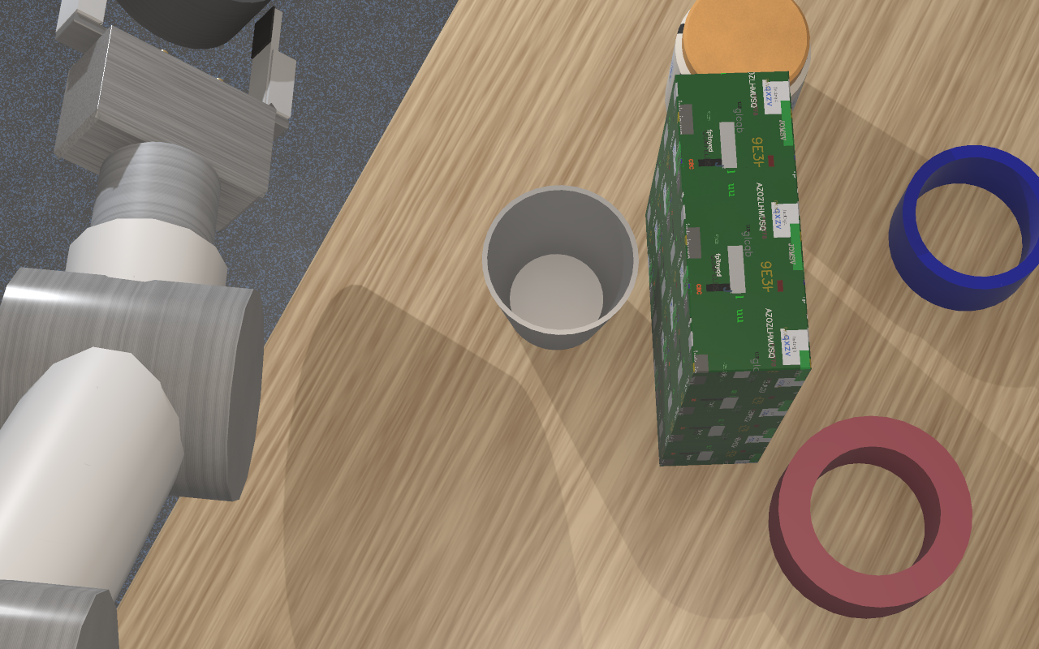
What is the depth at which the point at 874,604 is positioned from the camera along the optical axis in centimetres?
122.1

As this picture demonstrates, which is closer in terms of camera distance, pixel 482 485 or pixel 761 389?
pixel 761 389

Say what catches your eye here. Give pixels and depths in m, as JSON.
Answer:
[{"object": "box", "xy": [726, 268], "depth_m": 1.083}]

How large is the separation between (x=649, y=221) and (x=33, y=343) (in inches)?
17.91

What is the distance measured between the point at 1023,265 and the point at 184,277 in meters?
0.53

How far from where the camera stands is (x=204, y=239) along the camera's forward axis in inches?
40.76

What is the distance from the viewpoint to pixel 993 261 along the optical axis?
4.356 ft

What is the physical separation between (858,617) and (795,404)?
135mm

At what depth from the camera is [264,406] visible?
1298mm

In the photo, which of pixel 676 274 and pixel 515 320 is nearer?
pixel 676 274

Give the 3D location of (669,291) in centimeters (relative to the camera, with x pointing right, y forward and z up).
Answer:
(8.3, 118.6, 1.8)

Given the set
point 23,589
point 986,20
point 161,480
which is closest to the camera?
point 23,589

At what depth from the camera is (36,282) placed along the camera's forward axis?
38.97 inches

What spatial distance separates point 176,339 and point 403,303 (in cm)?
35.9

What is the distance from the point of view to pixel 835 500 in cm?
128.6

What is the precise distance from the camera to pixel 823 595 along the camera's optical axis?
123.5cm

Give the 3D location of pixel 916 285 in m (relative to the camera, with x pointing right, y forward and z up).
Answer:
(0.245, 1.310, 0.024)

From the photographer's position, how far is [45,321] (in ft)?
3.19
